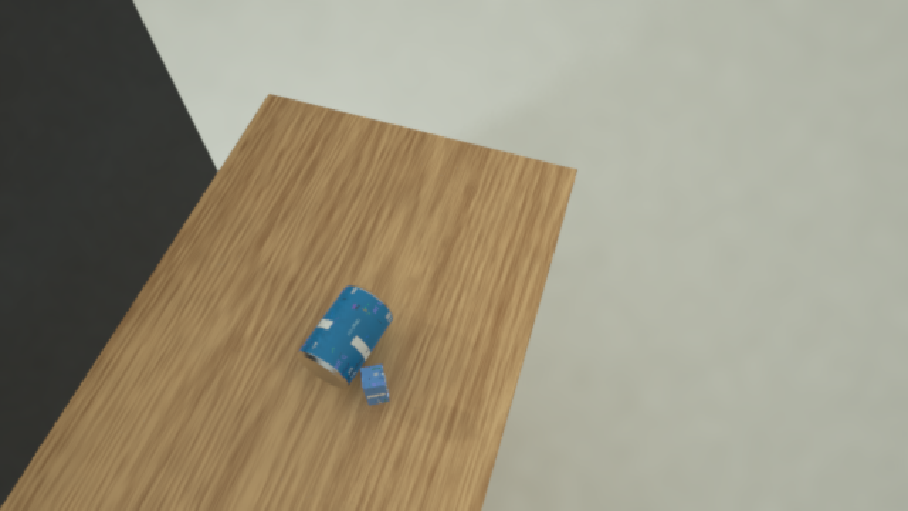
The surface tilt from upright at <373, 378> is 89 deg.
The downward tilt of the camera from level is 59 deg.
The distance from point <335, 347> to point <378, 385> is 6.8 cm.
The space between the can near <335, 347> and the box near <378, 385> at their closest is 0.9 cm.
